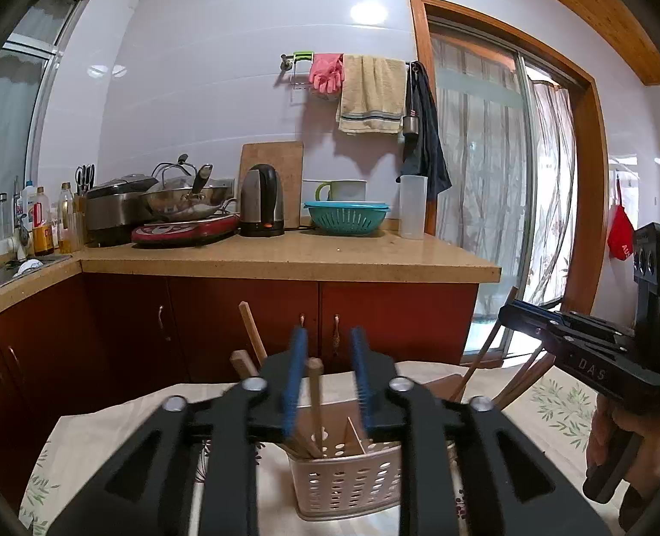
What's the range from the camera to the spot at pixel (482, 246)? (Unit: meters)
1.27 m
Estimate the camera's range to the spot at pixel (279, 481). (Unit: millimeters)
235 mm
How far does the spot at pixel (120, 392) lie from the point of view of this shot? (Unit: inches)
25 in
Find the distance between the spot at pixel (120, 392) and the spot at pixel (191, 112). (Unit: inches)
46 in
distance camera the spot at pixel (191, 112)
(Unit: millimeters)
914 mm
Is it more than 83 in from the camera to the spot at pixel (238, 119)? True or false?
false
